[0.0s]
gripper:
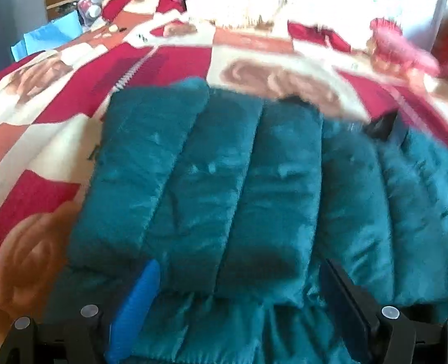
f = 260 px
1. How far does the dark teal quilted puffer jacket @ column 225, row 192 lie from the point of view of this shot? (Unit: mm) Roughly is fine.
149 mm
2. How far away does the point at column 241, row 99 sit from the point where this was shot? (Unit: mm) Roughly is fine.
210 mm
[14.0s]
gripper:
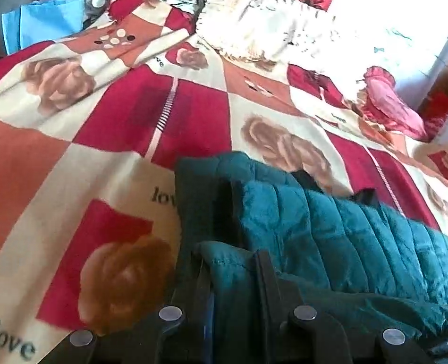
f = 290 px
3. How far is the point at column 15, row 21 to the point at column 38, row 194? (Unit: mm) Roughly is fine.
836 mm
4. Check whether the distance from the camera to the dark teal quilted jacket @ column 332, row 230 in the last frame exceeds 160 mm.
yes
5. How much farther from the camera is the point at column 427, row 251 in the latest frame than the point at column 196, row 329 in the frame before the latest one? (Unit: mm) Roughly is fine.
244 mm
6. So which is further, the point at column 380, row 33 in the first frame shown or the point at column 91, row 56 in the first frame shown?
the point at column 380, row 33 in the first frame shown
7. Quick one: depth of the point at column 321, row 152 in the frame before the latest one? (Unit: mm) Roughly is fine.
170 mm
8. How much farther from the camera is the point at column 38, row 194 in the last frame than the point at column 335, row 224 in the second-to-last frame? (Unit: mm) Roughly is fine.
185 mm
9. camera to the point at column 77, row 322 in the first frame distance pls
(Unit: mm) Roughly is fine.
64 mm
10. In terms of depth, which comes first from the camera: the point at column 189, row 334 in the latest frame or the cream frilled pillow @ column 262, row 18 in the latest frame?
the point at column 189, row 334 in the latest frame
